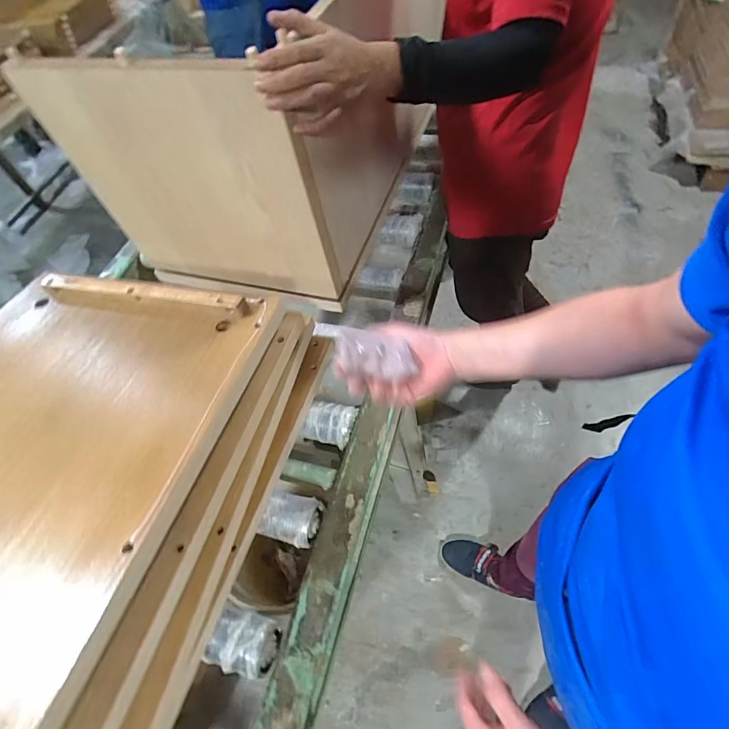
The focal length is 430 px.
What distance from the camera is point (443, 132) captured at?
0.782 metres

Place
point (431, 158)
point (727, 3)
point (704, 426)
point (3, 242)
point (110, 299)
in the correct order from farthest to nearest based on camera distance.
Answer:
point (3, 242) > point (727, 3) > point (431, 158) > point (110, 299) > point (704, 426)

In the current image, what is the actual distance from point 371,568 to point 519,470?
0.527m

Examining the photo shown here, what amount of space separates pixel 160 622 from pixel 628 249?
1957 mm

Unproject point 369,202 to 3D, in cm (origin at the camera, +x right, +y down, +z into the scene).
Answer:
(1.3, -38.6, 100.6)

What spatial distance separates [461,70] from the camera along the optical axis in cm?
51.2

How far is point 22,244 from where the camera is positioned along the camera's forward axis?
7.046 feet

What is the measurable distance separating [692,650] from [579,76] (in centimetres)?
80.7

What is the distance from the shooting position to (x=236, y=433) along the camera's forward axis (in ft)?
1.700

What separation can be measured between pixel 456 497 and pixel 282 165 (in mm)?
1064

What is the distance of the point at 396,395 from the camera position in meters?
0.496

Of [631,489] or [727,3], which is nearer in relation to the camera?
[631,489]

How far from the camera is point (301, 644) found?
513mm

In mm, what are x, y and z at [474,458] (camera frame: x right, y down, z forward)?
(342, 293, 1335)

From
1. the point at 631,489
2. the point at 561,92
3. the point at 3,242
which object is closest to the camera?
the point at 631,489

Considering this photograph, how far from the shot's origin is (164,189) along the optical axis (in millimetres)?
627

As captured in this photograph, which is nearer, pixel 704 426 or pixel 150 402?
pixel 704 426

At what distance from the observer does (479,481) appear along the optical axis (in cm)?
130.4

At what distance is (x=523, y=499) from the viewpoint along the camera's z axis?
4.160 ft

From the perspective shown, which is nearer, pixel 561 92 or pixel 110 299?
pixel 110 299

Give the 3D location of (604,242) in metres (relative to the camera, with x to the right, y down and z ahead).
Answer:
(1.012, -0.514, 1.769)

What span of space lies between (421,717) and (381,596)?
0.888 ft

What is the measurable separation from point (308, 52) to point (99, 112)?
29.5cm
